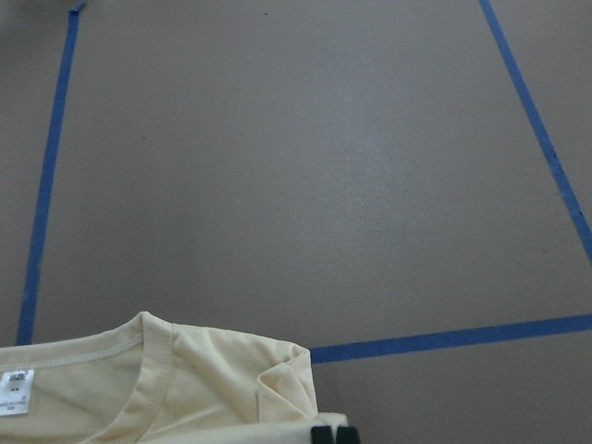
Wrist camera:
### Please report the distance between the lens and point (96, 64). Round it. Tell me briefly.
I'd estimate 39 centimeters.

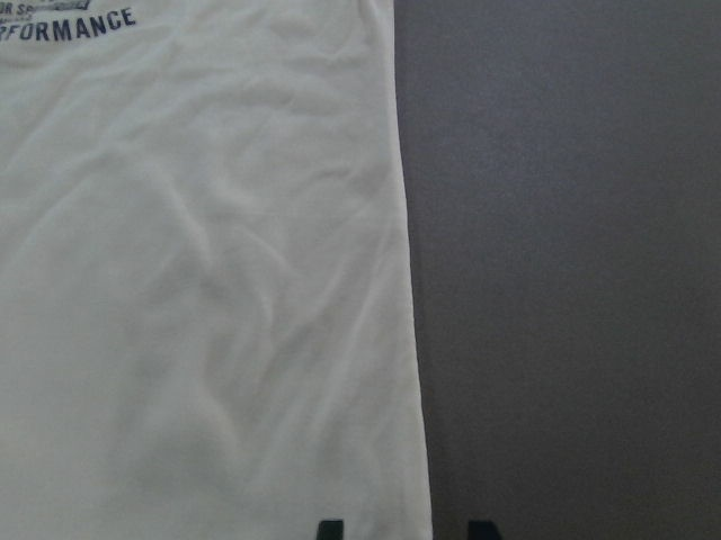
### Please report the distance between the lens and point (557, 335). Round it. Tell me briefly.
I'd estimate 18 centimeters.

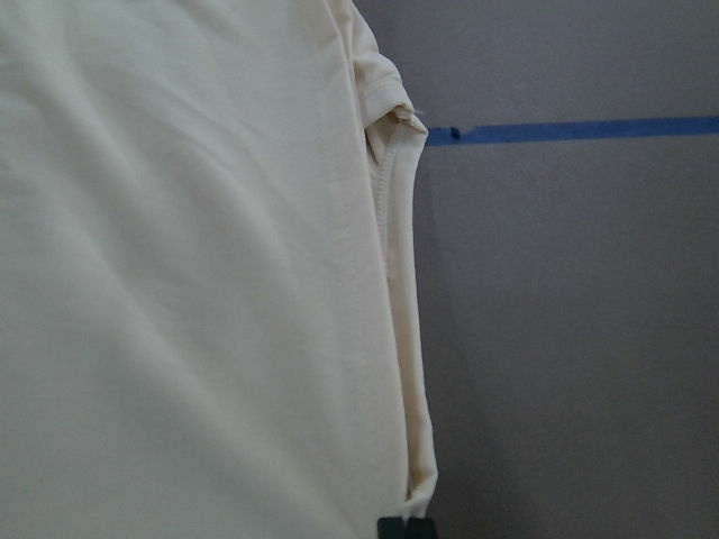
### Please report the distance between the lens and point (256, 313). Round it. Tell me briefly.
I'd estimate 21 centimeters.

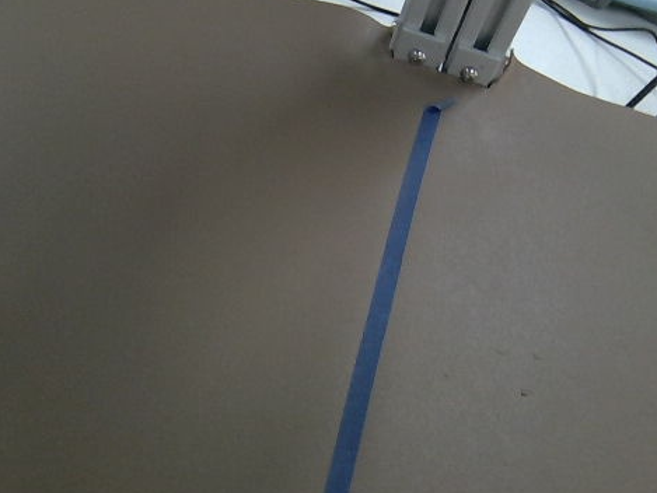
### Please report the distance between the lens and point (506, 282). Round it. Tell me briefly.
I'd estimate 33 centimeters.

